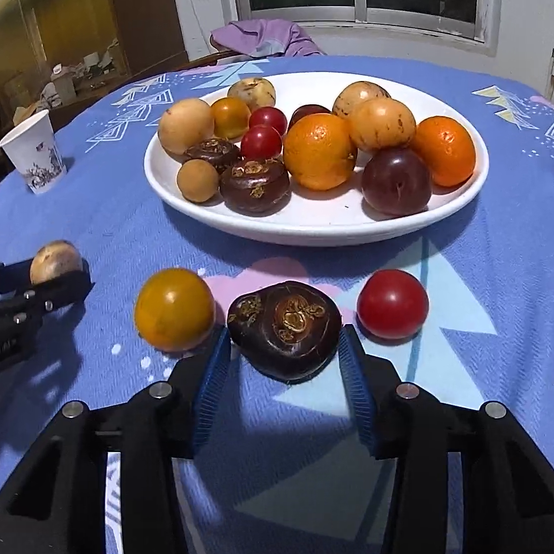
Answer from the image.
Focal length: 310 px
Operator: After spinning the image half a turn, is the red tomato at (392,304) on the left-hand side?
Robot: yes
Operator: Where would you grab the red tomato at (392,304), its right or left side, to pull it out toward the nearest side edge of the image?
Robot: right
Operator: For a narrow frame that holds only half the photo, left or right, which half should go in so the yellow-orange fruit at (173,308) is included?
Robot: left
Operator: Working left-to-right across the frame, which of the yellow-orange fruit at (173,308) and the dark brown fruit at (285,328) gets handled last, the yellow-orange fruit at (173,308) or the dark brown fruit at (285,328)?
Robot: the dark brown fruit
